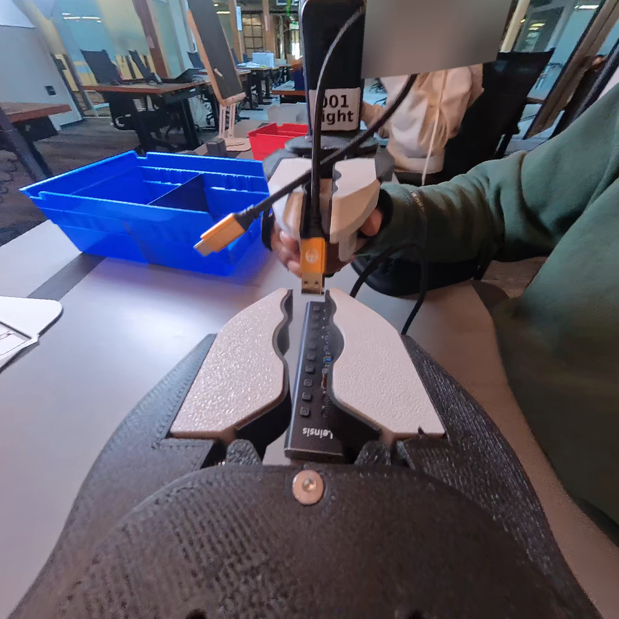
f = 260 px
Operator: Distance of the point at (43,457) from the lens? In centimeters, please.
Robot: Looks like 20.9 centimeters.
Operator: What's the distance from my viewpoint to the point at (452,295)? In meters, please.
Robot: Close to 0.357 meters.
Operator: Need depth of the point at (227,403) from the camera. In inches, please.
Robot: It's about 2.7 inches away.
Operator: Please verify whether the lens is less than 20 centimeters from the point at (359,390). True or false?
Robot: true
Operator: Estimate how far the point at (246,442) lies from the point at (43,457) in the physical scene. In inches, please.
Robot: Approximately 10.4 inches.
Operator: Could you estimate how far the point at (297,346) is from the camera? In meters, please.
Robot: That's 0.292 meters.
